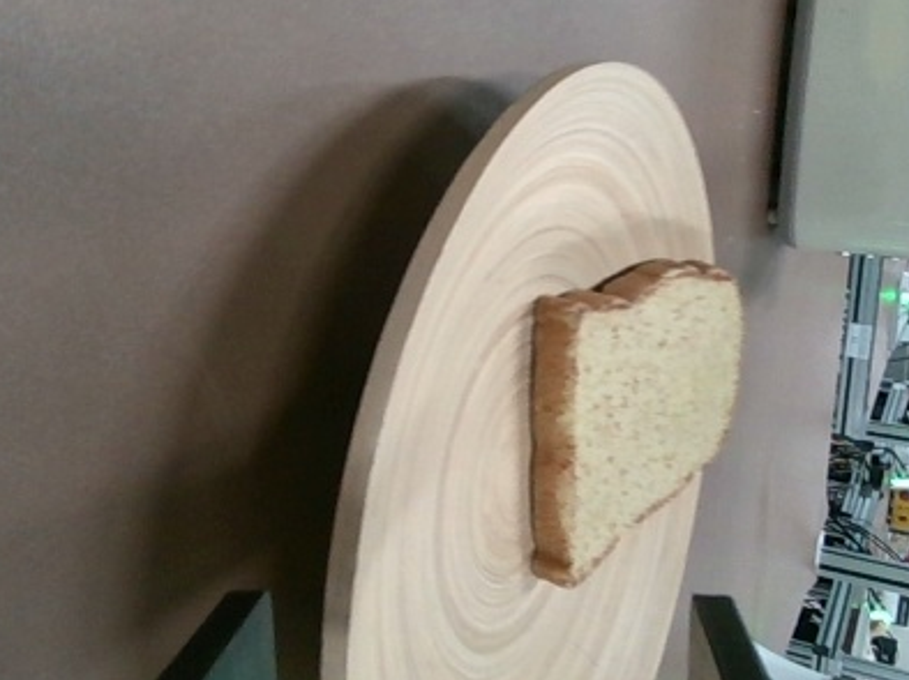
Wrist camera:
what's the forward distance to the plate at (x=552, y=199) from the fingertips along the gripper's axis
14.7 centimeters
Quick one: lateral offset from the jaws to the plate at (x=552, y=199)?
right by 1.6 centimeters
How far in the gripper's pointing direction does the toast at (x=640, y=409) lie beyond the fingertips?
20.6 centimeters
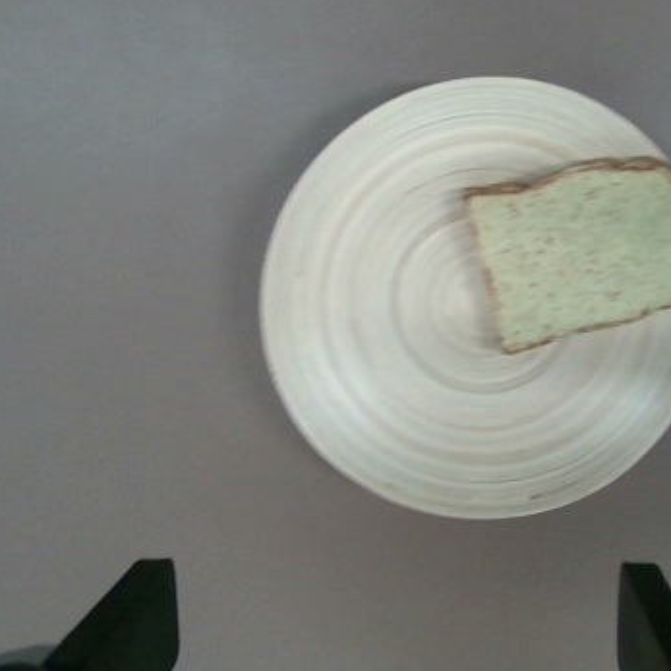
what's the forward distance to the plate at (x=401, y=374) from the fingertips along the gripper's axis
37.5 centimeters
